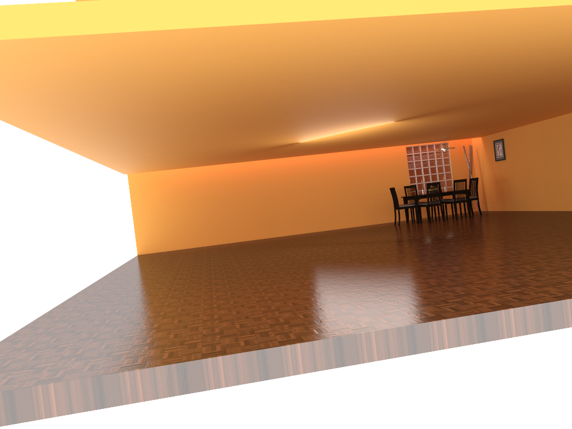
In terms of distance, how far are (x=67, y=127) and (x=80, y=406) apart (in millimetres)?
3062

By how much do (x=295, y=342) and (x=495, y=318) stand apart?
1.16 metres

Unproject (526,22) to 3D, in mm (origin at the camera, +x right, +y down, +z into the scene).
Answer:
(1525, -1217, 3142)

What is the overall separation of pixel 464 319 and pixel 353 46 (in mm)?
1824

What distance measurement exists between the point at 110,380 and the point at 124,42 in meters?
1.77

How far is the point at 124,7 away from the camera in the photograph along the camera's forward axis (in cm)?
251

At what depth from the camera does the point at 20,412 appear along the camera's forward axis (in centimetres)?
245

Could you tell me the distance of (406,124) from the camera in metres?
7.49

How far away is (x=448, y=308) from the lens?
3.03m

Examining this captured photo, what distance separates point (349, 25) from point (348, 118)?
11.4ft

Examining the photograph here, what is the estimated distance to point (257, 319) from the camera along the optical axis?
3.33 m

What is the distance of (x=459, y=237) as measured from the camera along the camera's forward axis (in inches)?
269

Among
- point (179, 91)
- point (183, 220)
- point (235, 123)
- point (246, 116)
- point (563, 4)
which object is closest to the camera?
point (563, 4)

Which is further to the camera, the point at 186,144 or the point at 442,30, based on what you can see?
the point at 186,144

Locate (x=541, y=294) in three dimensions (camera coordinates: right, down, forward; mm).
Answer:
(1599, 501, 3099)

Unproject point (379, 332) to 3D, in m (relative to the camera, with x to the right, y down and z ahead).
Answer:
(0.52, 0.65, 2.73)

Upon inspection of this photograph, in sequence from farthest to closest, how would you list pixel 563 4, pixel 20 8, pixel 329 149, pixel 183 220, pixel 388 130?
pixel 183 220, pixel 329 149, pixel 388 130, pixel 563 4, pixel 20 8

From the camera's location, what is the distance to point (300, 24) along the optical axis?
2.70 m

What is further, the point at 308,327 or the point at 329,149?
the point at 329,149

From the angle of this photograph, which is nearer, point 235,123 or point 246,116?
point 246,116

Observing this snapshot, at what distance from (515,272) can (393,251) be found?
2.30 m

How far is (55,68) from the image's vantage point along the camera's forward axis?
2.95 m

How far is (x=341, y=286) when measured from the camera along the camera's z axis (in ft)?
13.7
